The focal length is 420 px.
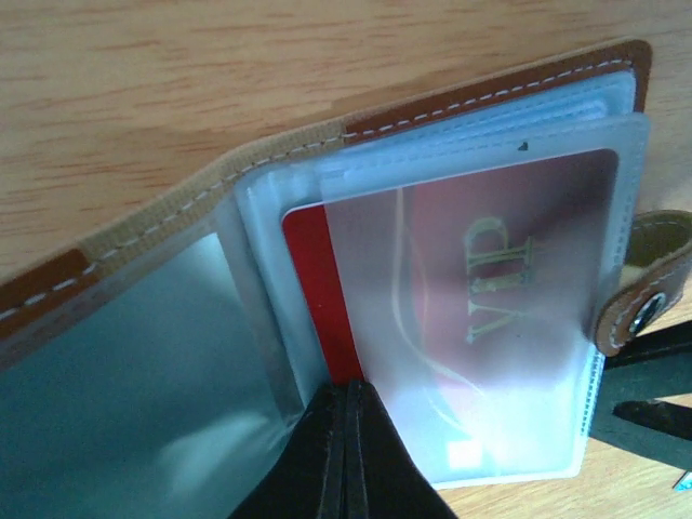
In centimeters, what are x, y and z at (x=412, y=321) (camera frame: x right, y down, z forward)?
(1.4, 1.3, 8.3)

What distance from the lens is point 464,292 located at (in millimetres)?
79

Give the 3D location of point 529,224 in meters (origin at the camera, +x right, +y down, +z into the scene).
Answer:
(0.032, -0.006, 0.073)

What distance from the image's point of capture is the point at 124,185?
0.064 meters

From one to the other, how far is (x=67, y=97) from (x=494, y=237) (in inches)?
2.68

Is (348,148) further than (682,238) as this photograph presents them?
No

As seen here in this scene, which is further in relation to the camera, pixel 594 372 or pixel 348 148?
pixel 594 372

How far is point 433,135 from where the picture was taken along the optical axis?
0.218 feet

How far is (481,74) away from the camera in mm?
71

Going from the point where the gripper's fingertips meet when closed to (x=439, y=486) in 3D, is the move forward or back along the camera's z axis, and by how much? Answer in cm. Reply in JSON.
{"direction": "forward", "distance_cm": 1.8}

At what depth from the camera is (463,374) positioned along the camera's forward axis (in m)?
0.092

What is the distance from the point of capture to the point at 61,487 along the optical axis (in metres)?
0.083

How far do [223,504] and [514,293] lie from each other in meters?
0.084

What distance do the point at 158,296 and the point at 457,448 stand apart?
80 millimetres

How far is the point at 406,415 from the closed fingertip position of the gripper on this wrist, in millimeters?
15

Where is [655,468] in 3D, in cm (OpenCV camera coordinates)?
(13.3, 9.0, 17.9)

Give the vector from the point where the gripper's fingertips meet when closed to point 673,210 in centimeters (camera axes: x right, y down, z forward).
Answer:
(7.5, -4.4, 0.0)

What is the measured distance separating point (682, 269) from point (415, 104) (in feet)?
0.203

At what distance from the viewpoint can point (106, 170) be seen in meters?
0.062

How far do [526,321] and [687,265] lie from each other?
0.033m

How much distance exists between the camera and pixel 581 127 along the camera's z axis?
0.213 ft

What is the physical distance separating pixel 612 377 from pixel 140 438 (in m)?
0.099

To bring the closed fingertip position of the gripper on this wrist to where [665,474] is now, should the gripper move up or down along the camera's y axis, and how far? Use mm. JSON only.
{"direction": "down", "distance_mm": 62}

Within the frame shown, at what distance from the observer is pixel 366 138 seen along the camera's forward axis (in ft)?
0.224
